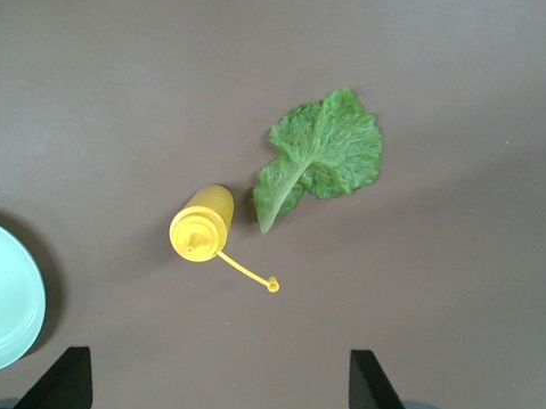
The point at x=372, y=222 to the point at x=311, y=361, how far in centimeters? 18.7
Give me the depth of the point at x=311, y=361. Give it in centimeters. 54.3
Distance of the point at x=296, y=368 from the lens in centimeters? 54.4
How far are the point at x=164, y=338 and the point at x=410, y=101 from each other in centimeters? 39.6
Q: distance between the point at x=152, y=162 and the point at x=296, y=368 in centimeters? 30.3
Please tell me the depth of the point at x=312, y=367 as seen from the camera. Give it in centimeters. 54.4
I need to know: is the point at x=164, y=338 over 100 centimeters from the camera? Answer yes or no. No.
